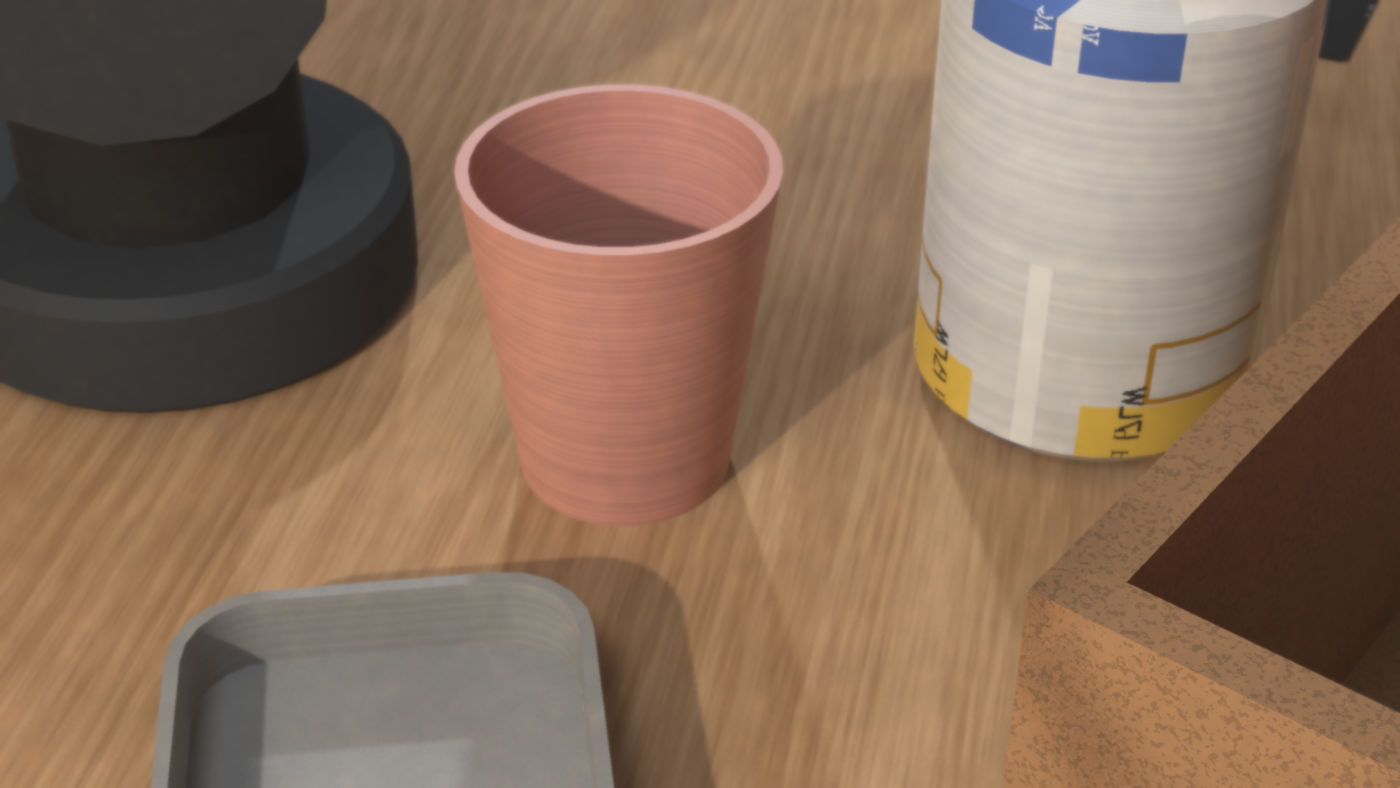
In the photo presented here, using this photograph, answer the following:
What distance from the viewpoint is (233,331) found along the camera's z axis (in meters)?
0.53

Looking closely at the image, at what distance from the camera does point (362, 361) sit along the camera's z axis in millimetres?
562

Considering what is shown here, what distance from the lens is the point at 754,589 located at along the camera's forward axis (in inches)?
19.38

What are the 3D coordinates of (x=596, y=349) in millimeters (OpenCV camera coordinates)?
(-23, -10, 469)

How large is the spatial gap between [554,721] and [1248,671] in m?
0.19

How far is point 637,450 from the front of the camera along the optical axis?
49.2cm

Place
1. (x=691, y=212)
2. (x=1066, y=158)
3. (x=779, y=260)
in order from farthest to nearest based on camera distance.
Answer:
(x=779, y=260) → (x=691, y=212) → (x=1066, y=158)

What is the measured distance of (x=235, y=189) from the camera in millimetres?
542

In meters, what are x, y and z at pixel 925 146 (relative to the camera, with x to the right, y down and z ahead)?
(0.068, -0.075, 0.651)

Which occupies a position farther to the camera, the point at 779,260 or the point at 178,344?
the point at 779,260

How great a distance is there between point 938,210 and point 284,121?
0.17 metres

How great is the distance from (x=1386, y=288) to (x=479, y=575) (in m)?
0.20

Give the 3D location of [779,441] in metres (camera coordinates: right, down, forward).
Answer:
(0.020, 0.012, 0.536)

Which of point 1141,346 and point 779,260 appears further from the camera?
point 779,260

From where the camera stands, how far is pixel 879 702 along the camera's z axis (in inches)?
18.25

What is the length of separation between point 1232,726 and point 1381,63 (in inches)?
17.52

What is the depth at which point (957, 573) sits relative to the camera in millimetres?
497

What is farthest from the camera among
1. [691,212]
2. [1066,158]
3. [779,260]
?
[779,260]

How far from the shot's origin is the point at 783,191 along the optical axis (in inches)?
24.79

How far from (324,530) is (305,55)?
0.780 feet

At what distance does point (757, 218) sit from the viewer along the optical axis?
464mm

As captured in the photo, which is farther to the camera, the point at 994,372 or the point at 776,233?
the point at 776,233

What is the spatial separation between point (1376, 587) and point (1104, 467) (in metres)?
0.09
